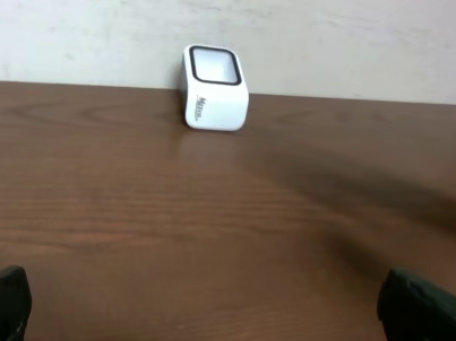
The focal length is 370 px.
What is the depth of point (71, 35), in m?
0.535
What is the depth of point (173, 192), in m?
0.397
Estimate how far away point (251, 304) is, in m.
0.295
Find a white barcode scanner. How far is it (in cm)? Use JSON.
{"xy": [215, 95], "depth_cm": 49.7}
